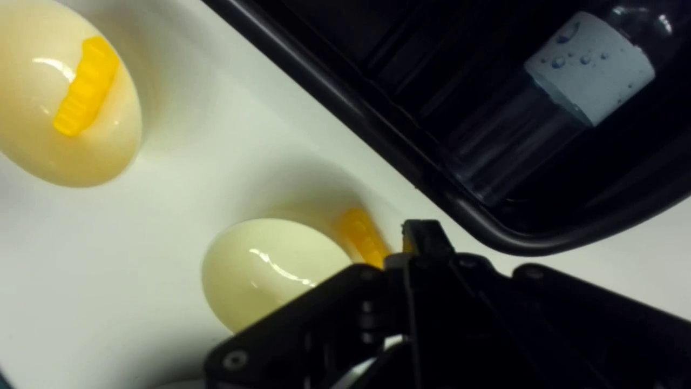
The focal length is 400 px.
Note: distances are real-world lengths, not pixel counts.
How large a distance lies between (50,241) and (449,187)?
24.4 centimetres

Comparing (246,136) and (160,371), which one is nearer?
(246,136)

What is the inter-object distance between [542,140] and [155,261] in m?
0.222

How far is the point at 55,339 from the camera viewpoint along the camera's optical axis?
288 mm

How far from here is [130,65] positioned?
191 millimetres

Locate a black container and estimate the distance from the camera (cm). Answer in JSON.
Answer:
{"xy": [463, 212], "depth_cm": 16.8}

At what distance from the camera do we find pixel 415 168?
164 millimetres

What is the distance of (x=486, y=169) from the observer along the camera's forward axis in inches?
6.48

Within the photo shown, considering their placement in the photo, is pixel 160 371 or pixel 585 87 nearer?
pixel 585 87

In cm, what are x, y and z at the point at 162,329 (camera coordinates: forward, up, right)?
(27.0, -9.1, -12.5)

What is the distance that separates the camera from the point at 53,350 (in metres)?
0.294

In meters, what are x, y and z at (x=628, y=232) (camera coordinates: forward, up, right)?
(0.195, -0.018, 0.139)

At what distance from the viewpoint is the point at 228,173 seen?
211 millimetres

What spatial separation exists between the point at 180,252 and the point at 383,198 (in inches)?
5.05

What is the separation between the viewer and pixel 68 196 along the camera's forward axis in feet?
0.756

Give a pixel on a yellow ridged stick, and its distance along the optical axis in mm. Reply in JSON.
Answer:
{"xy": [360, 233], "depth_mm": 208}

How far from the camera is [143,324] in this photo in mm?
270

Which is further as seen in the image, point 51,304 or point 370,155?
point 51,304

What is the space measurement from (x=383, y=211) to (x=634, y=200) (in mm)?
107

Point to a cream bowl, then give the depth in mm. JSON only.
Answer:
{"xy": [270, 264], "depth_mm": 229}

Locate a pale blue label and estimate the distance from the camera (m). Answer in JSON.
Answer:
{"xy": [591, 68], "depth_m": 0.132}
